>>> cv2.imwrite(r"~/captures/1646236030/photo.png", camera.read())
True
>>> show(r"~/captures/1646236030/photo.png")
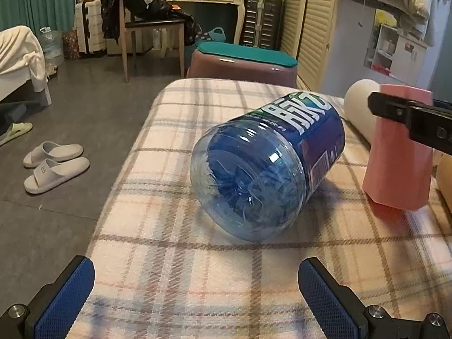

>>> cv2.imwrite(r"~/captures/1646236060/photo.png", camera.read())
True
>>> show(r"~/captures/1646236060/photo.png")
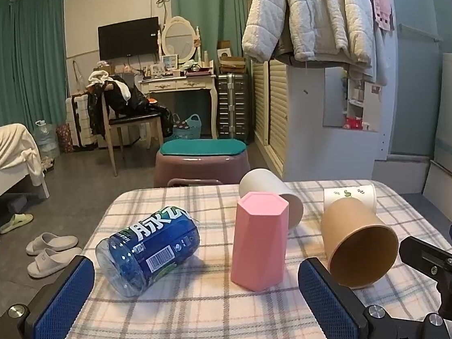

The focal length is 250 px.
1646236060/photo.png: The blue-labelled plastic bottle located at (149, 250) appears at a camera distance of 24.7 cm.
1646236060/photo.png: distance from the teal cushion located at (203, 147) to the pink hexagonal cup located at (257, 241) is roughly 66.9 cm
